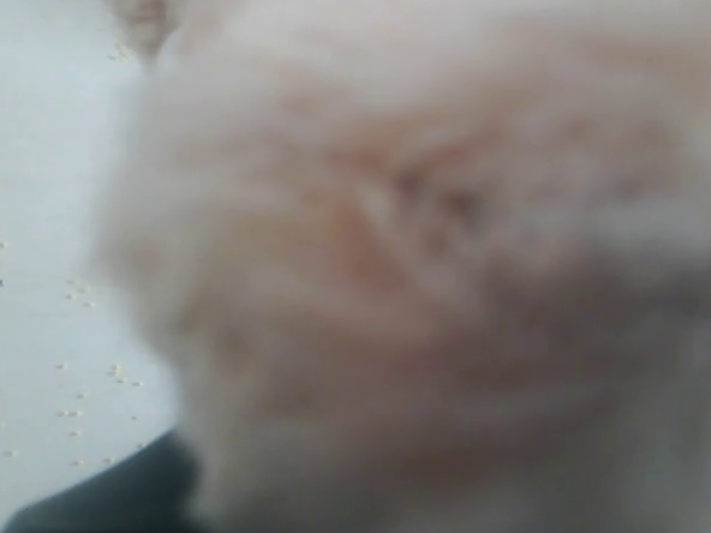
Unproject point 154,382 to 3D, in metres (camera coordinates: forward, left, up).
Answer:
(0.234, 0.079, -0.045)

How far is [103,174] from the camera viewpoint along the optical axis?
0.741ft

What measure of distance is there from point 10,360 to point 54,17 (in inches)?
4.95

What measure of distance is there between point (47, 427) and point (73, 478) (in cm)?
2.1

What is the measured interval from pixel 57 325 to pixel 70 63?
9.8 cm

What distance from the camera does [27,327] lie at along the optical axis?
0.205m

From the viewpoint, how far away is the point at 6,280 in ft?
0.664

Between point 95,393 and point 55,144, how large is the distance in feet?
0.302

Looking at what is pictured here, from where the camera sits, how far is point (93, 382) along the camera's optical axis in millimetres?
219

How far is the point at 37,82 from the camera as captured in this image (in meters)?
0.213

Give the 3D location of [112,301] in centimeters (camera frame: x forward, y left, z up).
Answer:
(22.5, 9.2, -1.3)

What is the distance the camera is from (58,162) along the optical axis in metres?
0.216

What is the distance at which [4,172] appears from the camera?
0.668 feet

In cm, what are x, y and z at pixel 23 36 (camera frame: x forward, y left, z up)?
(21.1, 12.0, 8.3)

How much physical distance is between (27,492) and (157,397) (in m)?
0.052

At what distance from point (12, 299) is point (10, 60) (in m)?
0.084

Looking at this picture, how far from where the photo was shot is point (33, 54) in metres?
0.213

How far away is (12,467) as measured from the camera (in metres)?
0.198
